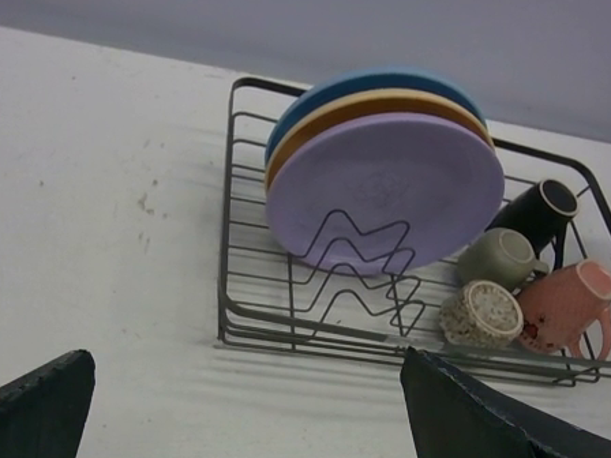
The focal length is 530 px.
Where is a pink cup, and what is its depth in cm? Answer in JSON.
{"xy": [561, 304], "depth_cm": 49.4}
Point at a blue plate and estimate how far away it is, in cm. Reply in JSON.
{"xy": [382, 77], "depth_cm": 39.8}
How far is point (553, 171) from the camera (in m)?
0.76
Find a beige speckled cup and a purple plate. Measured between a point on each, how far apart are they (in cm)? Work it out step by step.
Beige speckled cup: at (483, 315), depth ~ 48.9 cm
Purple plate: at (382, 195), depth ~ 45.0 cm
Gap in the image plane ~ 14.4 cm
Depth gap = 48.9 - 45.0 = 3.9 cm
Distance = sqrt(gap in the image plane**2 + depth gap**2) = sqrt(14.4**2 + 3.9**2) = 14.9 cm
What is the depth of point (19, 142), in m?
0.51
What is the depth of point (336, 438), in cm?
45.2
